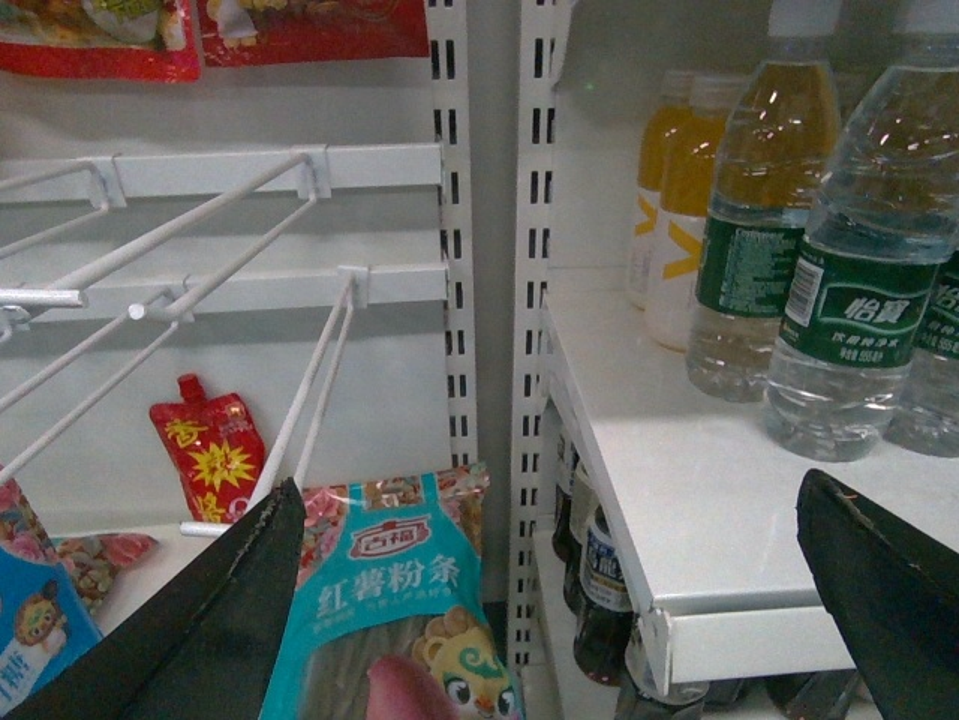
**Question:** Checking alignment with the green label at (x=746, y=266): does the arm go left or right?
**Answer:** right

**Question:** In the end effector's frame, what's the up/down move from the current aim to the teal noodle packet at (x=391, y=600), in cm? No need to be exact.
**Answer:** down by 34

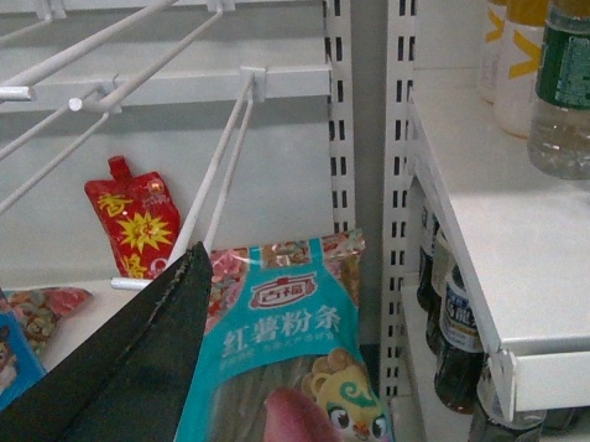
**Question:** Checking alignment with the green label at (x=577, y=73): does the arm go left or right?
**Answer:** right

